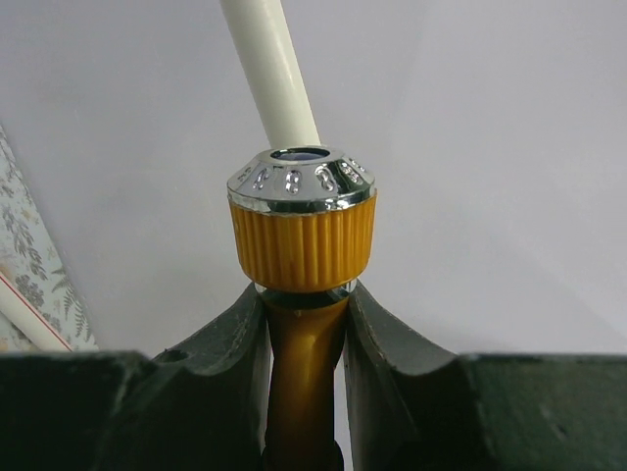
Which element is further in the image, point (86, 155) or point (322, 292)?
point (86, 155)

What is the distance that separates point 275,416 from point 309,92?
0.480m

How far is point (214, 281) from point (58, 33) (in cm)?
39.2

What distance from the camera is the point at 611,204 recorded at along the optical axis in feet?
1.862

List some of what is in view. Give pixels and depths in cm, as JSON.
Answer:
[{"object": "orange-yellow faucet", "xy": [302, 246], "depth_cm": 10.1}]

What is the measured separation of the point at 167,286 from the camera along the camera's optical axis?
0.573m

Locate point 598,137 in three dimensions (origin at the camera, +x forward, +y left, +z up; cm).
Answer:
(54.8, -41.3, 14.3)

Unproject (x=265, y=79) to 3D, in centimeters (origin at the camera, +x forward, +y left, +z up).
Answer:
(16.2, 1.9, 6.6)

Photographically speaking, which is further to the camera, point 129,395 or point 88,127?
point 88,127

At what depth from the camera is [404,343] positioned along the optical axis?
0.266 ft

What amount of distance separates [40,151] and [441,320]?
0.636 meters

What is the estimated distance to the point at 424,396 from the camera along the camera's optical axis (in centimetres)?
4.8

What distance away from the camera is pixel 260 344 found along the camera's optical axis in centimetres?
9.6

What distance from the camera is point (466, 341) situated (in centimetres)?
60.6

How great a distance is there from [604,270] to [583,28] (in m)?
0.352

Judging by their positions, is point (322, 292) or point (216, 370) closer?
point (216, 370)

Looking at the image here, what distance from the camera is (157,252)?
56.3 centimetres

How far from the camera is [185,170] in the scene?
0.543 metres
